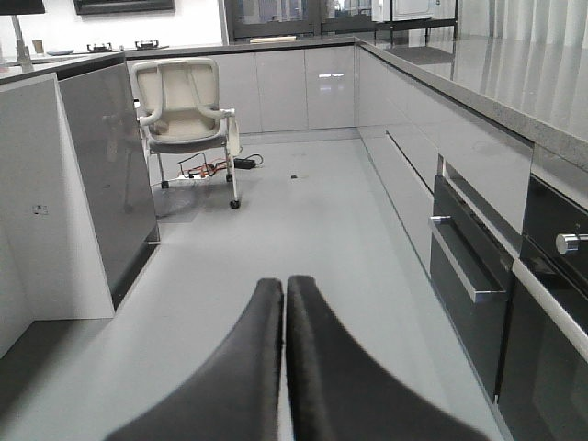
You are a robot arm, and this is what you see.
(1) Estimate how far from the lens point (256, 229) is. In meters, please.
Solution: 2.38 m
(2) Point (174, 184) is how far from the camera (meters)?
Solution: 3.18 m
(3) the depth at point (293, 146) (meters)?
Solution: 3.87 m
